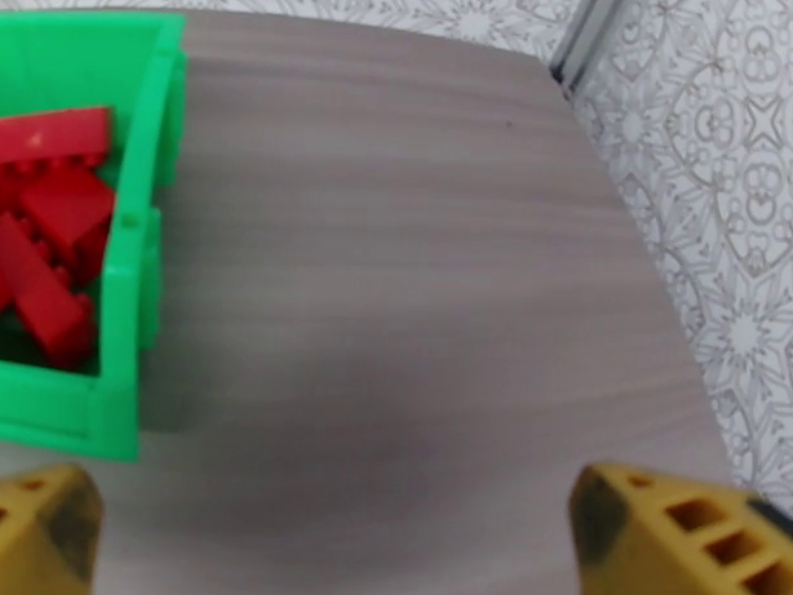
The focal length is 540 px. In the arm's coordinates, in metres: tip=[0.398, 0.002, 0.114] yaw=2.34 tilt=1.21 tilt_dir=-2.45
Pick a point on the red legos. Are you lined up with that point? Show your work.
Red legos: pixel (9, 230)
Going straight down, the gripper lands at: (296, 563)
Offset right in the image ≈ -0.123 m
Offset up in the image ≈ 0.101 m
Image right, in the arm's axes = (cos(yaw), sin(yaw)) = (cos(2.34), sin(2.34)) = (-0.696, 0.718)
Image up, in the arm's axes = (-sin(yaw), cos(yaw)) = (-0.718, -0.696)
Move = offset right * image right + offset up * image up = -0.123 * (-0.696, 0.718) + 0.101 * (-0.718, -0.696) = (0.013, -0.159) m
Target = tip + move = (0.398, 0.002) + (0.013, -0.159) = (0.411, -0.157) m
Distance to move = sqrt(0.013^2 + (-0.159)^2) = 0.160 m
Lined up (within 0.02 m)? 0.160 >= 0.02, so no
